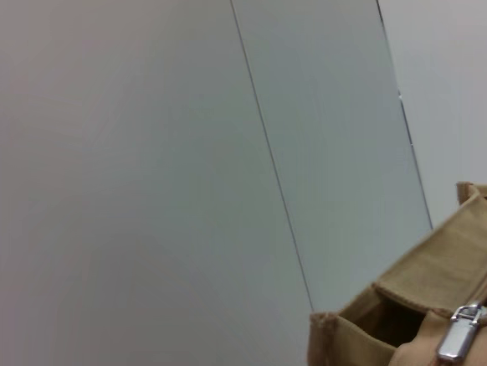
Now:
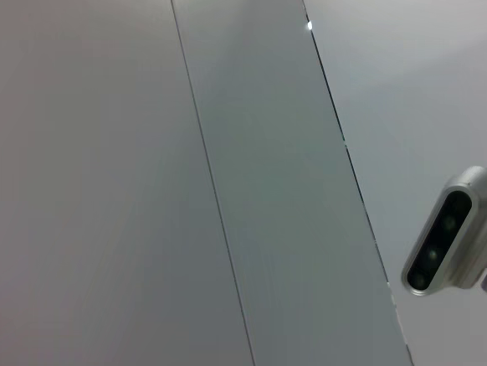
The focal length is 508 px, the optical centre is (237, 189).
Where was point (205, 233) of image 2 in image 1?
[220, 38]
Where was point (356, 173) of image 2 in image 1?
out of view
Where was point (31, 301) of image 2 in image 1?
[61, 104]
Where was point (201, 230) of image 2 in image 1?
[216, 35]
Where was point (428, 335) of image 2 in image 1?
[434, 137]
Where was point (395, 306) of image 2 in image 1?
[403, 111]
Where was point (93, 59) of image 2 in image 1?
out of view
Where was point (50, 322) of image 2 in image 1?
[83, 124]
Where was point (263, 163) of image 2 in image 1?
out of view
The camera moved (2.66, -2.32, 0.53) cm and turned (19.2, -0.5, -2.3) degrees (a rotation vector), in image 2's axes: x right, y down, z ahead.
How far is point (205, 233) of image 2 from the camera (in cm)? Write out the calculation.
In image 1: (220, 38)
Lens distortion: small
Corrected for the turn = (220, 38) rotated by (-19.2, 0.5, 2.3) degrees = (228, 212)
Parallax in x = 228 - 205 = 23 px
Pixels from centre = 228 - 237 = -9 px
Depth = (focal length * move right - pixels from centre * move ahead) / parallax = (508 * 2.66 - (-9) * 0.53) / 23 = (1351.28 - (-4.77)) / 23 = 1356.05 / 23 = 59.0 cm
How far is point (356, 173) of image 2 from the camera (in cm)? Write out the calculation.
In image 1: out of view, so can't triangulate
Estimated depth ≈ 94.2 cm
